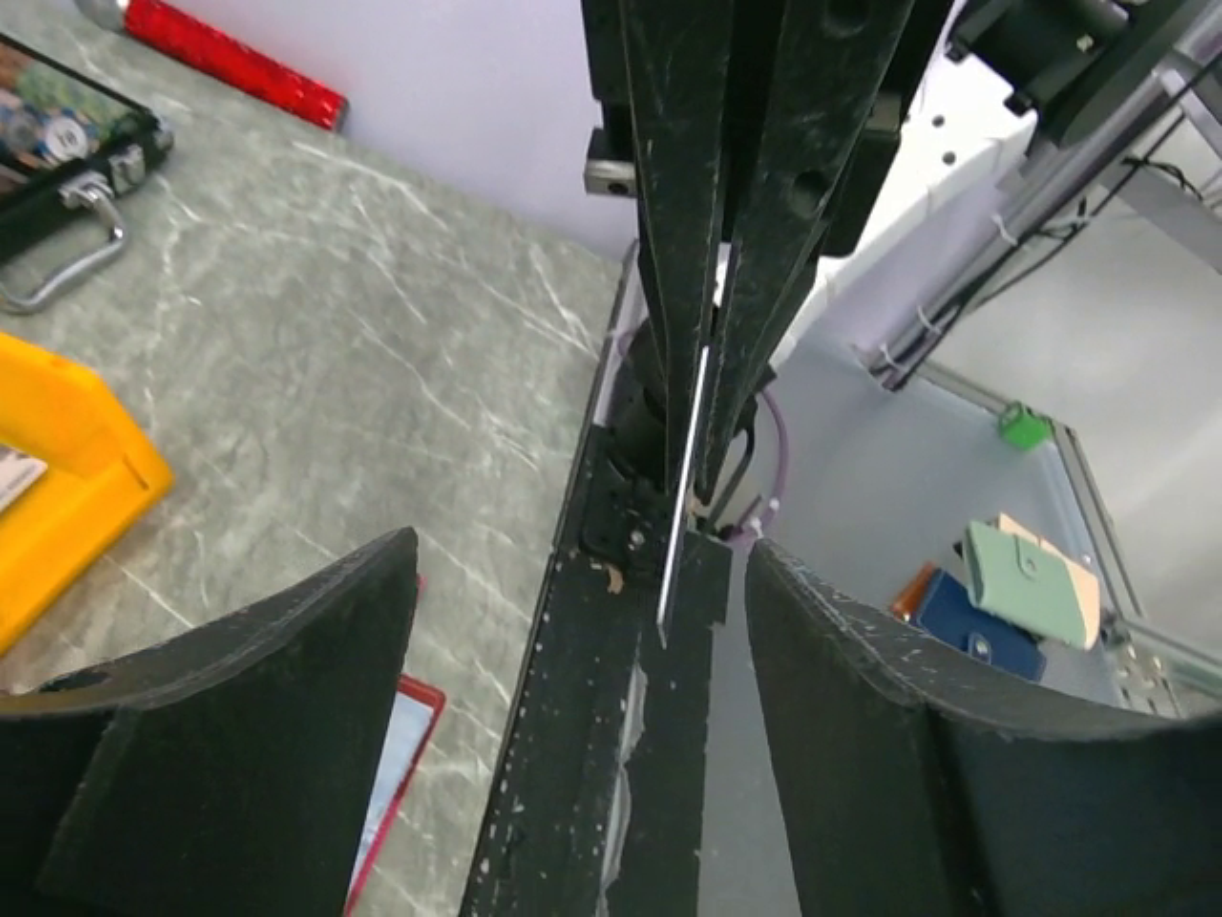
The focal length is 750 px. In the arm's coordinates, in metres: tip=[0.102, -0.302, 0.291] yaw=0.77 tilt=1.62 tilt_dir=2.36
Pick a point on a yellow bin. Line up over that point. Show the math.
Yellow bin: at (62, 415)
Spot straight below the gripper: (369, 880)
Error right in the image ≈ -0.196 m
Error up in the image ≈ 0.172 m
Image right, in the arm's axes = (cos(yaw), sin(yaw)) = (cos(0.77), sin(0.77)) = (0.718, 0.696)
Image up, in the arm's axes = (-sin(yaw), cos(yaw)) = (-0.696, 0.718)
Move = error right * image right + error up * image up = -0.196 * (0.718, 0.696) + 0.172 * (-0.696, 0.718) = (-0.260, -0.013) m
Goal = tip + move = (0.102, -0.302) + (-0.260, -0.013) = (-0.158, -0.315) m
Length of the move = sqrt((-0.260)^2 + (-0.013)^2) = 0.260 m
Lined up to begin with (within 0.02 m)? 0.260 >= 0.02, so no
